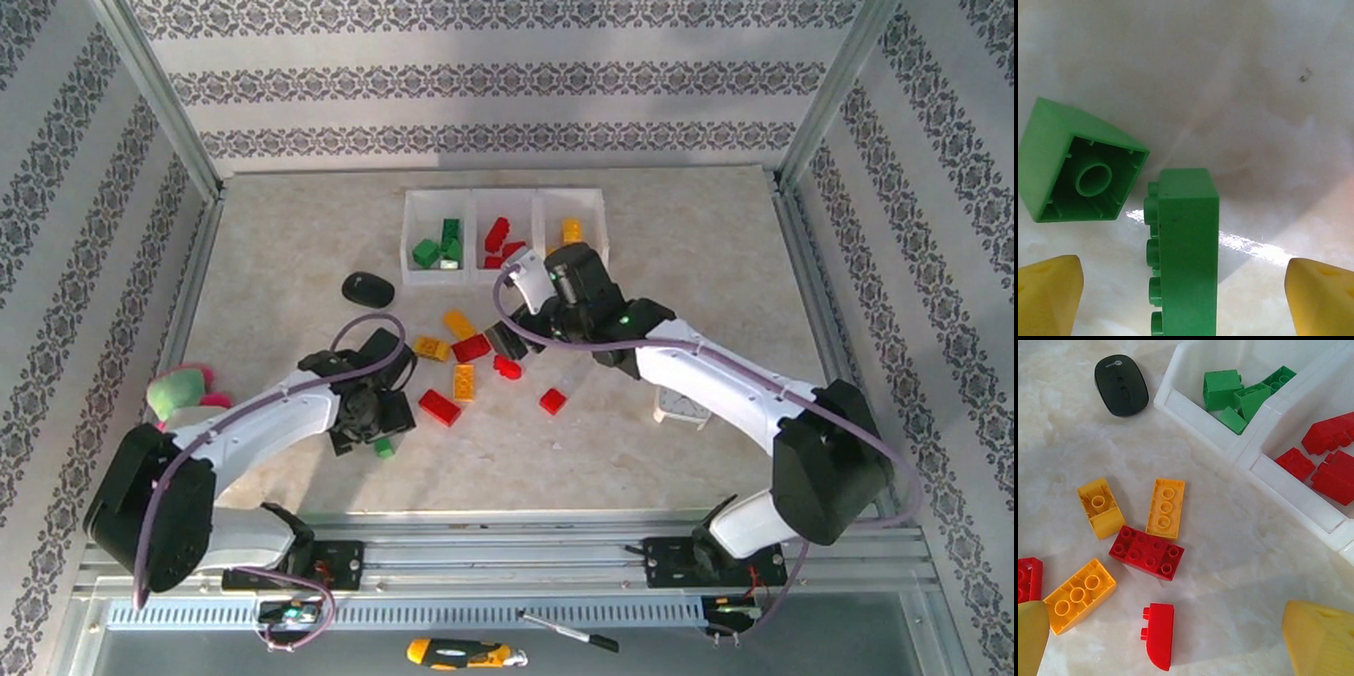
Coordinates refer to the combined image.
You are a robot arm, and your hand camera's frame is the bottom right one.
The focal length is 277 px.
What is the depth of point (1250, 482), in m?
0.300
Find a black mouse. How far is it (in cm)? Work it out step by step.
Position in the image: (1122, 384)
Endpoints: (1099, 394), (1142, 376)
Apparent size = √((1142 − 1099)² + (394 − 376)²) = 47 px
True size ≈ 5.7 cm
Depth = focal length × true size ÷ apparent size = 277 × 5.7 ÷ 47 = 33.6 cm
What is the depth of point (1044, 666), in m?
0.235
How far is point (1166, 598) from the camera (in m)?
0.254
